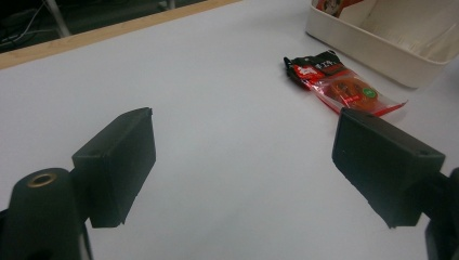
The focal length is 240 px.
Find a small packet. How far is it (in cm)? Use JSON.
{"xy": [319, 73], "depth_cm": 35.0}
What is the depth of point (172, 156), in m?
0.243
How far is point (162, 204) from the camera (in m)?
0.210
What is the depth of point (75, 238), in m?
0.048
